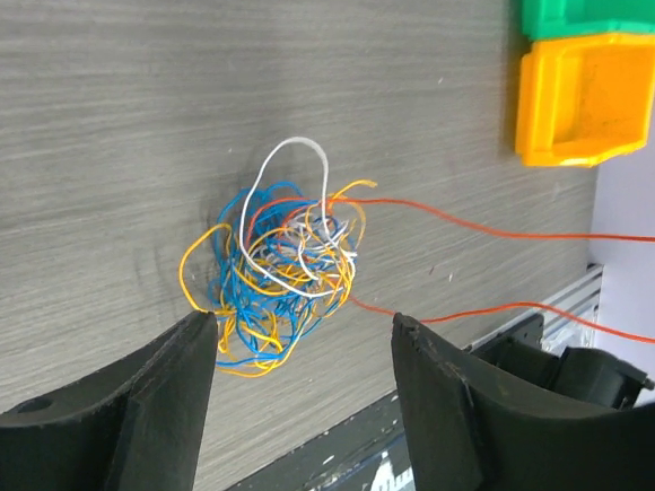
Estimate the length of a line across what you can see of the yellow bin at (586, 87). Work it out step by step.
Actual span ≈ 12.1 cm
Opposite edges: (588, 166), (591, 35)
Span in the image = √((591 − 588)² + (166 − 35)²) = 131 px
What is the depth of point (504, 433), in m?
0.07
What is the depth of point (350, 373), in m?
0.40
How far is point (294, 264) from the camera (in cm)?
28.9
